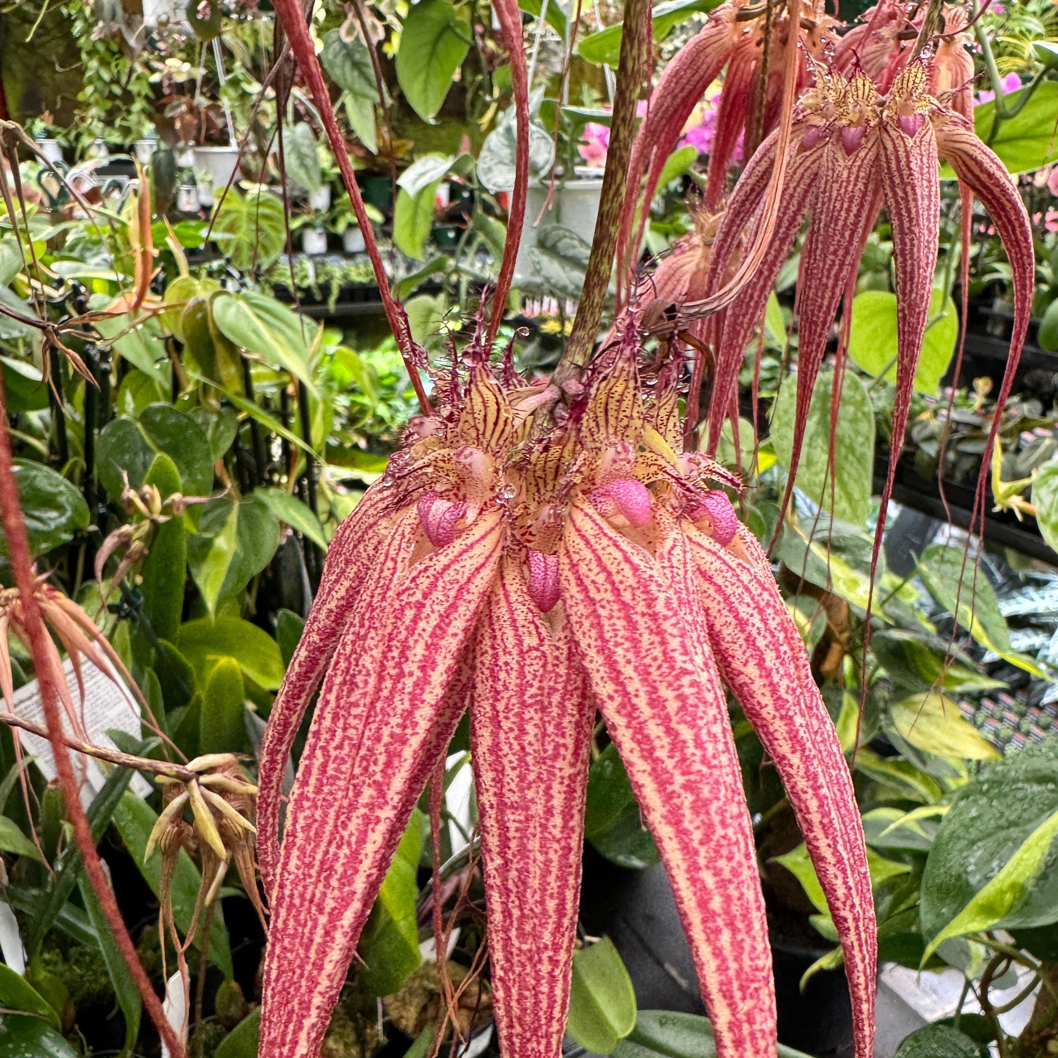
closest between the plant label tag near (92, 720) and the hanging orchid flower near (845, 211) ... hanging orchid flower
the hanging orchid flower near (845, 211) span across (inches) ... 4.2
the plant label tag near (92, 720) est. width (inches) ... 2.4
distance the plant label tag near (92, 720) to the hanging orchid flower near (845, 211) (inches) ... 18.6
